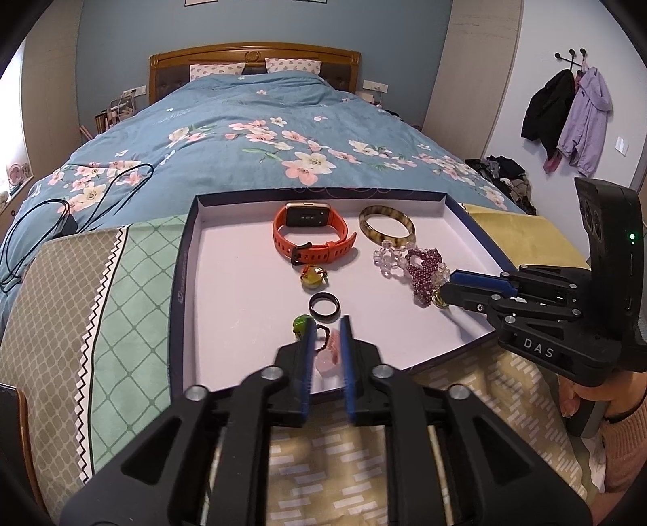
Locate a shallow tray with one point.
column 190, row 259
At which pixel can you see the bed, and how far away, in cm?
column 251, row 121, 64.8 cm
